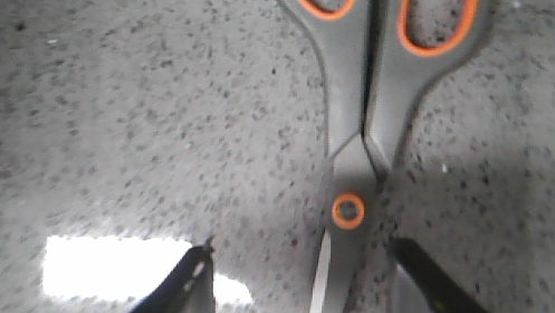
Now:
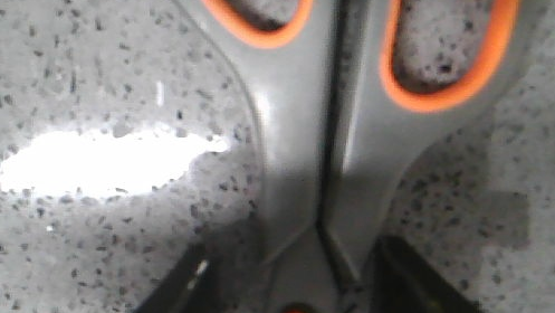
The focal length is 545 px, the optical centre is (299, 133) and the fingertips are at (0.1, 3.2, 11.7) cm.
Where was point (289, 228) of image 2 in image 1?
[344, 133]
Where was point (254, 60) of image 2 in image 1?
[321, 28]
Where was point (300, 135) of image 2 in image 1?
[350, 75]
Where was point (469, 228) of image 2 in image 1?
[464, 144]
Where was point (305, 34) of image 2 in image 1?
[352, 10]
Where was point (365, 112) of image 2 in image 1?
[389, 57]
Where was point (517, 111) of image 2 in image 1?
[488, 65]
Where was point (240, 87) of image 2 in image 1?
[312, 49]
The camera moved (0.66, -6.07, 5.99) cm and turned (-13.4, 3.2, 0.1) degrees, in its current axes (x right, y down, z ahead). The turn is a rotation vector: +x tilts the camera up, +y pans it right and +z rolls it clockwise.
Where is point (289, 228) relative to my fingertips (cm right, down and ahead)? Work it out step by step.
Same point in image 1: (344, 133)
Lens distortion: small
Corrected for the turn = (344, 133) rotated by (13.4, -3.2, -0.1) degrees = (314, 3)
Disparity in y = 3 - 228 = -225 px
Pixels from centre = 3 - 133 = -130 px
Depth = (focal length * move down - pixels from centre * move ahead) / disparity = (545 * (-6.07) - (-130) * 5.99) / (-225) = (-3308.15 - (-778.7)) / (-225) = -2529.45 / (-225) = 11.2 cm
Right of the camera = (x - centre x) * depth / focal length = (289 - 299) * 11.2 / 545 = -0.2 cm
Down from the camera = (y - centre y) * depth / focal length = (228 - 133) * 11.2 / 545 = 2.0 cm
From the fingertips = (right, down, depth) - fingertips = (-0.2, 2.0, 11.2) - (0.1, 3.2, 11.7) = (-0.3, -1.2, -0.5) cm
Is that point where the fingertips would close? maybe
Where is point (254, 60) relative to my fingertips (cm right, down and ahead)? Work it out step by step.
Same point in image 1: (321, 28)
Lens distortion: small
Corrected for the turn = (321, 28) rotated by (13.4, -3.2, -0.1) degrees = (291, -113)
Disparity in y = -113 - 60 = -173 px
Pixels from centre = -113 - 133 = -246 px
Depth = (focal length * move down - pixels from centre * move ahead) / disparity = (545 * (-6.07) - (-246) * 5.99) / (-173) = (-3308.15 - (-1473.54)) / (-173) = -1834.61 / (-173) = 10.6 cm
Right of the camera = (x - centre x) * depth / focal length = (254 - 299) * 10.6 / 545 = -0.9 cm
Down from the camera = (y - centre y) * depth / focal length = (60 - 133) * 10.6 / 545 = -1.4 cm
From the fingertips = (right, down, depth) - fingertips = (-0.9, -1.4, 10.6) - (0.1, 3.2, 11.7) = (-1.0, -4.6, -1.1) cm
Is that point where the fingertips would close? no
